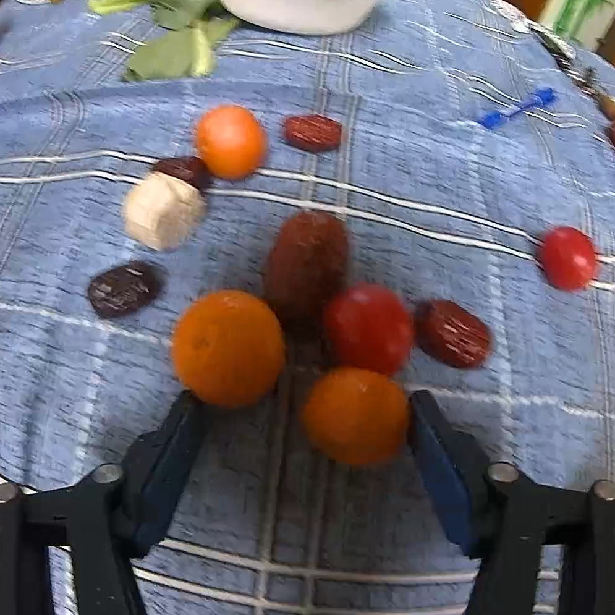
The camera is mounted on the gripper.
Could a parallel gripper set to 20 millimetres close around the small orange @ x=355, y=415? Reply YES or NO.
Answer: NO
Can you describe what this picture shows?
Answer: A two-fingered black gripper reaches toward small orange fruits, with red round fruits and brown, wrinkled date-like items scattered around on a blue cloth with white lines.
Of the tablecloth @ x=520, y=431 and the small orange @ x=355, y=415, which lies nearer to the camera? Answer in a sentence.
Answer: The nearer to the camera, of the tablecloth @ x=520, y=431 and the small orange @ x=355, y=415, is the small orange.
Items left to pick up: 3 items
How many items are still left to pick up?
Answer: 3 items
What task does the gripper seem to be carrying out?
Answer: Picking up small orange fruit
